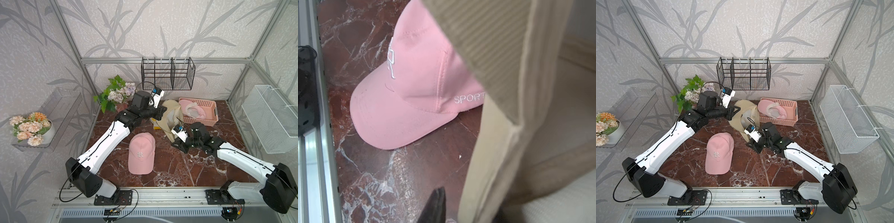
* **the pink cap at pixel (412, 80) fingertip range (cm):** 16.5
